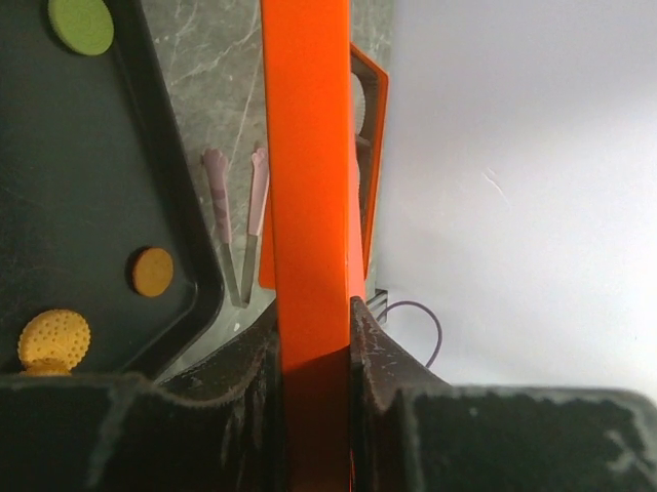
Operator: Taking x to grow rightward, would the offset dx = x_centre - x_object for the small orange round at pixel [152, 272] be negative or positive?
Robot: positive
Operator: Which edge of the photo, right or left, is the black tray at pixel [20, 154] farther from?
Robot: right
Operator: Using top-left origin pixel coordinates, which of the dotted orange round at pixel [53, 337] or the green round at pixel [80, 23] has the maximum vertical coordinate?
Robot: the dotted orange round
